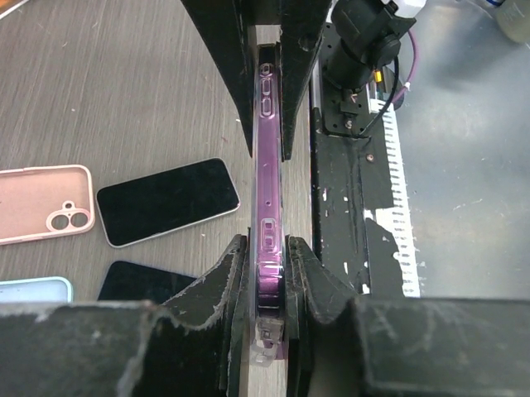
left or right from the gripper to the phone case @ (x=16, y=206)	Left.
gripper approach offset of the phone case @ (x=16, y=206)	145 millimeters.
